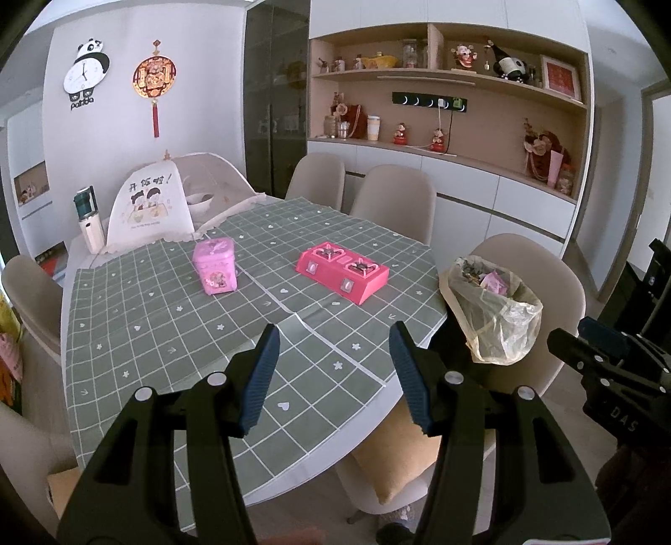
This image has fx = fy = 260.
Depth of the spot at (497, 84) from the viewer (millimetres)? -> 818 mm
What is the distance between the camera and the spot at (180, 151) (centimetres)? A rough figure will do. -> 170 cm
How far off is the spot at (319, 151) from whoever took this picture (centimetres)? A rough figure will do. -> 159 cm
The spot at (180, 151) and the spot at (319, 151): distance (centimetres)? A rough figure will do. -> 118 cm
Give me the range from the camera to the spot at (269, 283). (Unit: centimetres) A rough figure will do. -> 52 cm
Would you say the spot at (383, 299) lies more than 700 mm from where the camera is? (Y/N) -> N
